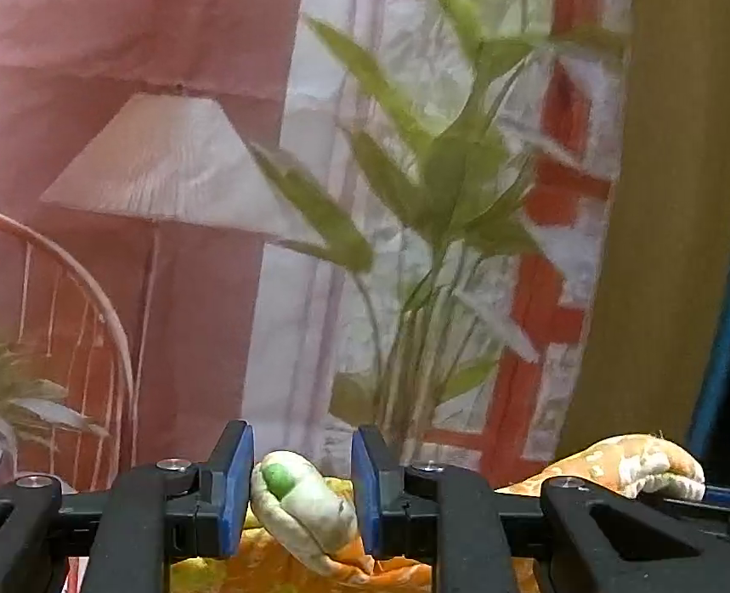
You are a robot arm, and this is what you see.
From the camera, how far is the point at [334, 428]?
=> Looks like 66.3 centimetres.
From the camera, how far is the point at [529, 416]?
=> Looks like 72.0 centimetres.
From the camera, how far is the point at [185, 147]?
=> Looks like 56.0 centimetres.
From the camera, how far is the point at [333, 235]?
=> Looks like 61.6 centimetres.
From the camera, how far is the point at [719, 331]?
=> Looks like 78.1 centimetres.
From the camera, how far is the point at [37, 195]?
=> Looks like 53.3 centimetres.
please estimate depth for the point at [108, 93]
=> Around 53.0 centimetres.
